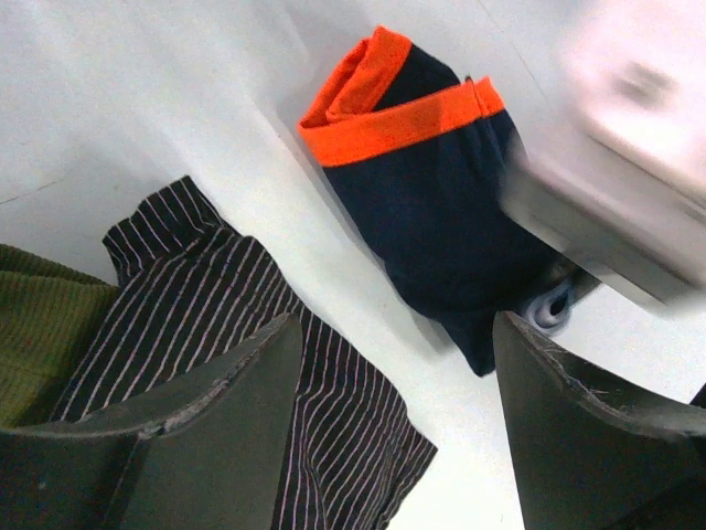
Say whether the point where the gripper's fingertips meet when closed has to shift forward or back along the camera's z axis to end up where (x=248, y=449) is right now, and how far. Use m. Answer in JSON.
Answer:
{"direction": "back", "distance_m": 0.050}

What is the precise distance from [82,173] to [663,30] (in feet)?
0.72

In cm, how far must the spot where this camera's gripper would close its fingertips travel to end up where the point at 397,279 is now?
10.3

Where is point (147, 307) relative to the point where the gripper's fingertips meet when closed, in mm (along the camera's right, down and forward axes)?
(-84, -5, 23)

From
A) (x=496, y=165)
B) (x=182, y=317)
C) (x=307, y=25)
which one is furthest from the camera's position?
(x=307, y=25)

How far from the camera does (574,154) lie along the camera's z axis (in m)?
0.07

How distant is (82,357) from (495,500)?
21.6 centimetres

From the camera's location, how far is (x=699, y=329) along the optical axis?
33.2 cm

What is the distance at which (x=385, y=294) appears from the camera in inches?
9.98

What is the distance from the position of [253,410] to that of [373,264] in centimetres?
15.9

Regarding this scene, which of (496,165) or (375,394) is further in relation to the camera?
(496,165)

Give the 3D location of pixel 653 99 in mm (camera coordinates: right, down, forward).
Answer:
(47, -26, 70)

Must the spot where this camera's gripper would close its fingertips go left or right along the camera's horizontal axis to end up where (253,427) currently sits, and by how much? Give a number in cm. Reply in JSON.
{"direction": "left", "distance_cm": 3.5}

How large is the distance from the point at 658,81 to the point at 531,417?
0.07 metres

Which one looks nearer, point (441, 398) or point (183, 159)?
point (183, 159)

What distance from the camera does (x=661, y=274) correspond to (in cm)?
7.7

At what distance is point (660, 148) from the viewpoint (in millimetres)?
68

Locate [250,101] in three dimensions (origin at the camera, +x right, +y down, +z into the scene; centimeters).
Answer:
(-5.1, -8.3, 24.5)

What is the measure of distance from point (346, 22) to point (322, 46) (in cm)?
2.3

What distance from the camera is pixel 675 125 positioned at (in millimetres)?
68

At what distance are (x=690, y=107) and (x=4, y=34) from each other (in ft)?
0.84

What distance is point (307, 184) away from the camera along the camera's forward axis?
0.815 feet

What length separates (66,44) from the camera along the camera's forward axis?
0.728 ft

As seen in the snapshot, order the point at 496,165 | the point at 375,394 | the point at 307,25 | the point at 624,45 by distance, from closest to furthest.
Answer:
1. the point at 624,45
2. the point at 375,394
3. the point at 496,165
4. the point at 307,25

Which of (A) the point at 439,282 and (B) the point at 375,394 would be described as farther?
(A) the point at 439,282

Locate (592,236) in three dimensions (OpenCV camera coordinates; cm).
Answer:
(4.3, -0.5, 8.2)

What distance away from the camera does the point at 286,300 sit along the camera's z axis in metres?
0.20
